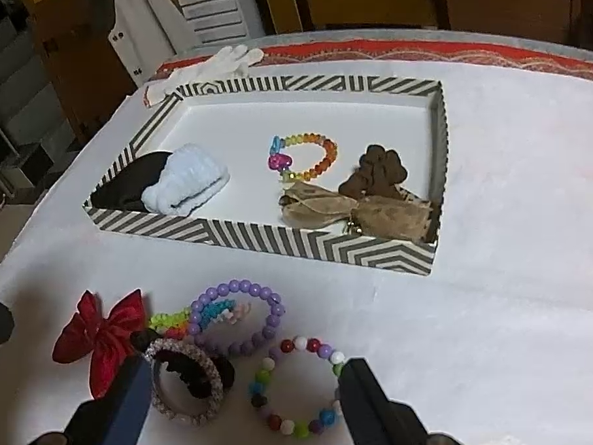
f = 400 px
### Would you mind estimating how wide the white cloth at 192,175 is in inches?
2.0 in

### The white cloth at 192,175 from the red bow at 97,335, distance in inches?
6.5 in

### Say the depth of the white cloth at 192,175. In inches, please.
14.1 in

